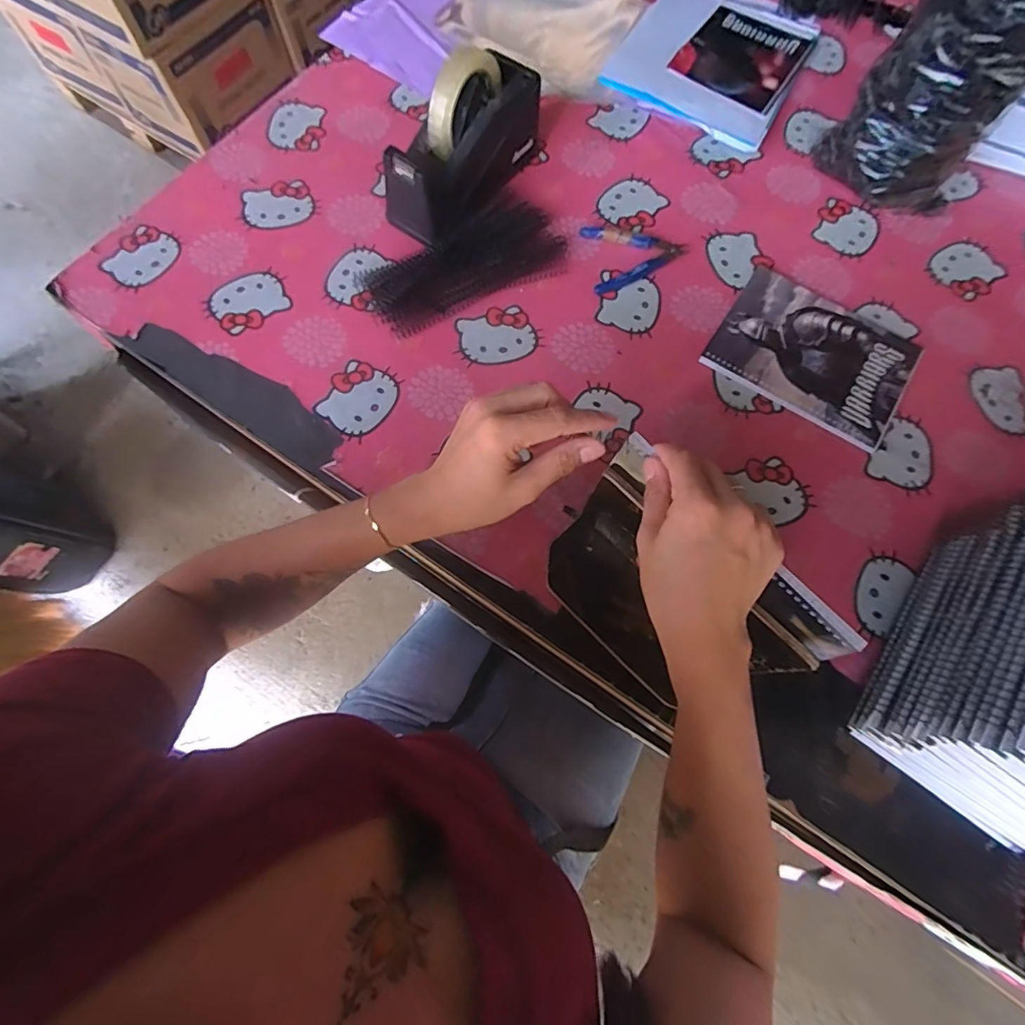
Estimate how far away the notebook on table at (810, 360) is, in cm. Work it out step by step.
Edge pixels: (727, 313), (899, 403)
Physical span ~ 20.9 cm
Span in the image = sqrt((899 - 727)**2 + (403 - 313)**2) = 194 px
Focal length ~ 520 px
Distance from the camera = focal length * physical span / span in the image = 520 * 20.9 / 194 = 56.0 cm
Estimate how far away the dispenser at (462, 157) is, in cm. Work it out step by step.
Edge pixels: (518, 62), (404, 233)
Physical span ~ 22.6 cm
Span in the image = sqrt((518 - 404)**2 + (233 - 62)**2) = 206 px
Distance from the camera = focal length * physical span / span in the image = 520 * 22.6 / 206 = 57.0 cm
